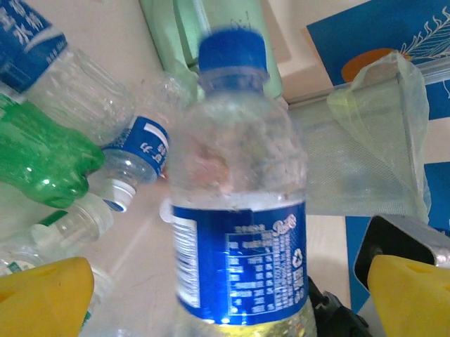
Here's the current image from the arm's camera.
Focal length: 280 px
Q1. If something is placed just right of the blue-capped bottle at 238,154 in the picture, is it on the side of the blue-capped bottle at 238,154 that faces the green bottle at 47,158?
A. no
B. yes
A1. A

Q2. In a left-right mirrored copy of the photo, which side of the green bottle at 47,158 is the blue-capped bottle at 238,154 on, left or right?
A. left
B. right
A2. A

